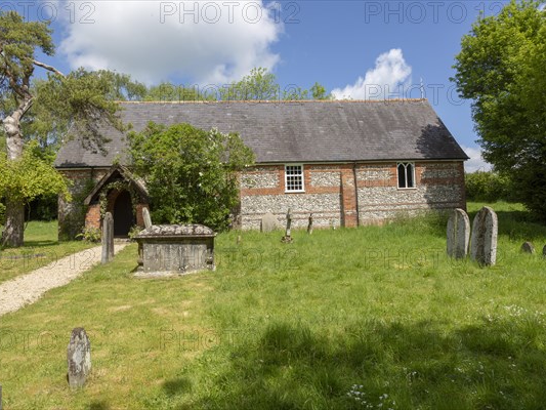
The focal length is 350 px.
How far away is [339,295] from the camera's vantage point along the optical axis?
281 inches

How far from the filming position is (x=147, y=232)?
10.2 meters

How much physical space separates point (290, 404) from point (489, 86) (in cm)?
2524

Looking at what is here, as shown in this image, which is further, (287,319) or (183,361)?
(287,319)

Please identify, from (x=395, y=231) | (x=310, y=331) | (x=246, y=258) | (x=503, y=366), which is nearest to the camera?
(x=503, y=366)

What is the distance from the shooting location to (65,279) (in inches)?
389

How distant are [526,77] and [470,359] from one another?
18.9 meters

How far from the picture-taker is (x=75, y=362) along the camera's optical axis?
4083 mm

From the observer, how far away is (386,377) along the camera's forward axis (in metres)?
4.05

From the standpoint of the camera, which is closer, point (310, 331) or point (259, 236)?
point (310, 331)

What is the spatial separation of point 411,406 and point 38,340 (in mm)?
5595

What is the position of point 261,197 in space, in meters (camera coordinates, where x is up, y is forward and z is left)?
(0.48, 21.64, 0.72)

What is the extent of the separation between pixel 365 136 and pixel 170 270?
58.4 ft

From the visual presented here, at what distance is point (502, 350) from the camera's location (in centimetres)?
471

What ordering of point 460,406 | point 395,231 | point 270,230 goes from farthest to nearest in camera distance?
point 270,230
point 395,231
point 460,406

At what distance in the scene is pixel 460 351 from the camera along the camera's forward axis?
4705 mm

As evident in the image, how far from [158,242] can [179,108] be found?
16.2 m

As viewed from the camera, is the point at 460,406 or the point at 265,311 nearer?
the point at 460,406

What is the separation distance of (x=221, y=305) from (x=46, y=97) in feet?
49.8

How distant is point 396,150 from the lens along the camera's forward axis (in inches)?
912

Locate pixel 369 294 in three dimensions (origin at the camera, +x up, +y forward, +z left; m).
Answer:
(-1.82, 7.15, -1.95)

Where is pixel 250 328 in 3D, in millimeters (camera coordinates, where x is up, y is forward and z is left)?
(-1971, 5561, 364)

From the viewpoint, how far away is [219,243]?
15.3 m
